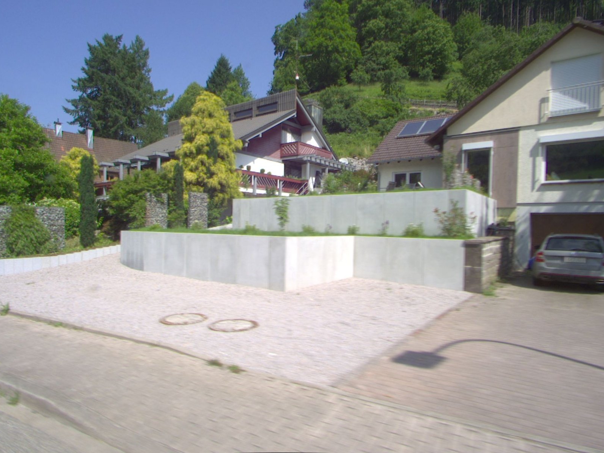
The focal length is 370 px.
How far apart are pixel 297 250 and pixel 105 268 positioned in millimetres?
6708

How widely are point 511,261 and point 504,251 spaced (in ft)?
6.39

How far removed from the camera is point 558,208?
1434 centimetres

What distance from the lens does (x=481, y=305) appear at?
7.74 m

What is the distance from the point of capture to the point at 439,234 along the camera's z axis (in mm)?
11317

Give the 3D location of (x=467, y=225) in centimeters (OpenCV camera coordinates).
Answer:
(465, -1, 1076)

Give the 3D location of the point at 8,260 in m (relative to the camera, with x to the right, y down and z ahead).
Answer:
(-8.92, 1.00, 10.73)

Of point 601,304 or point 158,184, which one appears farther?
point 158,184

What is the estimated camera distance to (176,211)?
16.2 metres

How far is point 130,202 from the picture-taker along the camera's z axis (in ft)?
47.8

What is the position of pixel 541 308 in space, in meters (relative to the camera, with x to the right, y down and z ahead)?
(4.71, 1.57, 7.58)

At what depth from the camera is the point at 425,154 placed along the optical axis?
67.9 ft

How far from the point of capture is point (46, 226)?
12613mm

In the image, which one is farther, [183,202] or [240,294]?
[183,202]

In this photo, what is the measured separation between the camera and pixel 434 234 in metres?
11.4

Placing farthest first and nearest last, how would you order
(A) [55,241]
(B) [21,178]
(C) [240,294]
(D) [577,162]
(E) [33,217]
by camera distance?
1. (D) [577,162]
2. (B) [21,178]
3. (A) [55,241]
4. (E) [33,217]
5. (C) [240,294]

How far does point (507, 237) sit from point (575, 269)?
3007 millimetres

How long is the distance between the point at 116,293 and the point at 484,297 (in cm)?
824

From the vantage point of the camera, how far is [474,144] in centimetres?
1563

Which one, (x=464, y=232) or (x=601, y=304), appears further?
(x=464, y=232)

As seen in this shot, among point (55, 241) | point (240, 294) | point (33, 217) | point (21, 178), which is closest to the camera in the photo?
point (240, 294)

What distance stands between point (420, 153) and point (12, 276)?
1922cm

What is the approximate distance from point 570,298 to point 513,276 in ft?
13.8
